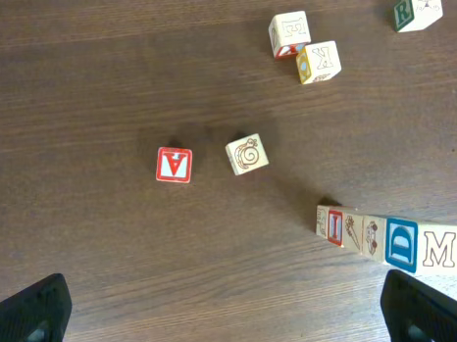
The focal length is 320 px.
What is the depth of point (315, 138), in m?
0.332
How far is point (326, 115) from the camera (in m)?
0.334
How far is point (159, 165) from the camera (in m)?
0.286
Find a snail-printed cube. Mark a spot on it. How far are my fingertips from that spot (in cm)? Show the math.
Where the fingertips would meet: pixel (224, 289), depth ≈ 9.5 cm
Snail-printed cube: pixel (245, 150), depth ≈ 29.3 cm
Forward = object depth - fingertip depth = 29.3 - 9.5 = 19.8 cm
Right of the fingertips ≈ 1.7 cm
Down from the fingertips ≈ -5.8 cm
Total distance = √(forward² + right² + down²) = √(19.8² + 1.7² + (-5.8)²) = 20.7 cm
